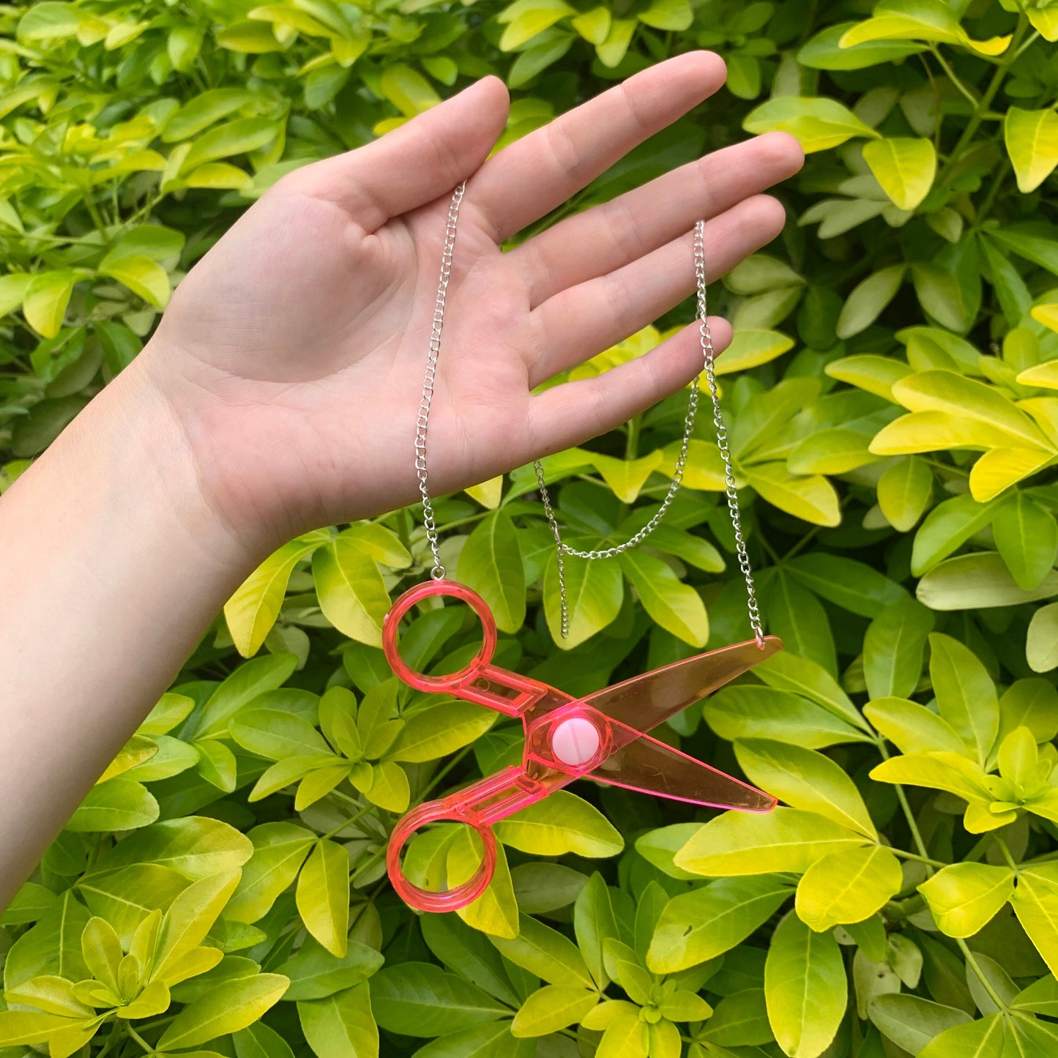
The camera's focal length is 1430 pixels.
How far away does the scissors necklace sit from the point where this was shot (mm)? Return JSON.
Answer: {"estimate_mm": 371}
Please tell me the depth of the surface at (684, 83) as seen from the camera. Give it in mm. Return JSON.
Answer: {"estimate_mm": 389}
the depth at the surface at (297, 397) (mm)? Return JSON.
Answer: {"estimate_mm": 388}
